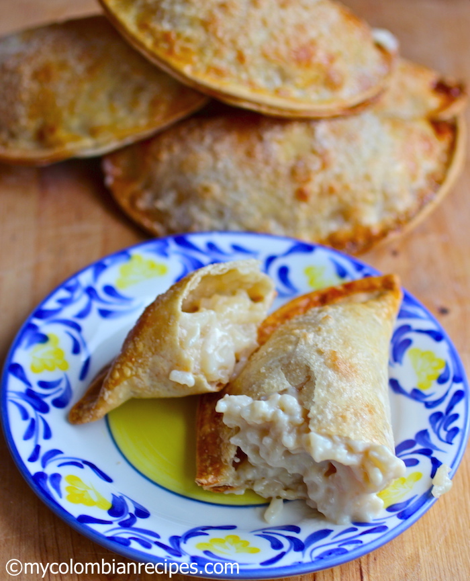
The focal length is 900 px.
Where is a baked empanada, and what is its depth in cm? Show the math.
Location: (311, 406)
Edge pixels: (264, 497), (377, 277)
Span in the image = sqrt((377 - 264)**2 + (497 - 277)**2) = 247 px
Actual span ~ 8.5 cm
Distance = focal length * actual span / span in the image = 900 * 8.5 / 247 = 31.0 cm
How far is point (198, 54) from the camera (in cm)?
41.3
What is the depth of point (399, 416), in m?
0.339
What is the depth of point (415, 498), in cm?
30.5
